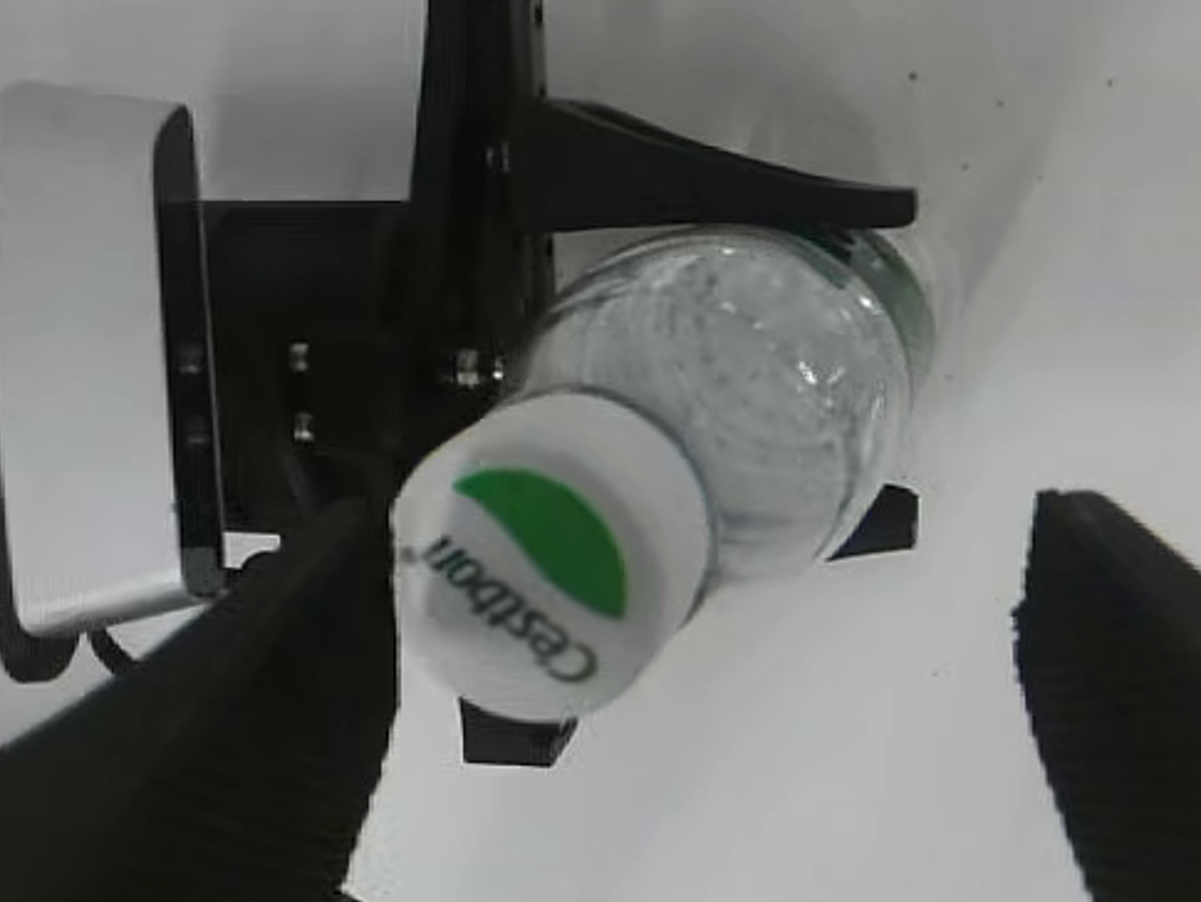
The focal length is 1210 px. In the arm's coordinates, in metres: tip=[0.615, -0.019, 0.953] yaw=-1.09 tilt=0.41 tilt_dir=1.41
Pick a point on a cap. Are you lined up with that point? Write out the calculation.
Cap: pixel (546, 556)
Going straight down, the gripper lands at: (789, 493)
Error right in the image ≈ -0.015 m
Error up in the image ≈ 0.004 m
Image right, in the arm's axes = (cos(yaw), sin(yaw)) = (cos(-1.09), sin(-1.09)) = (0.462, -0.887)
Image up, in the arm's axes = (-sin(yaw), cos(yaw)) = (0.887, 0.462)
Move = error right · image right + error up · image up = -0.015 · (0.462, -0.887) + 0.004 · (0.887, 0.462) = (-0.003, 0.015) m
New position = tip + move = (0.615, -0.019) + (-0.003, 0.015) = (0.612, -0.004) m
Length of the move = √((-0.003)² + 0.015²) = 0.015 m
Lined up (within 0.02 m)? 0.015 < 0.02, so yes
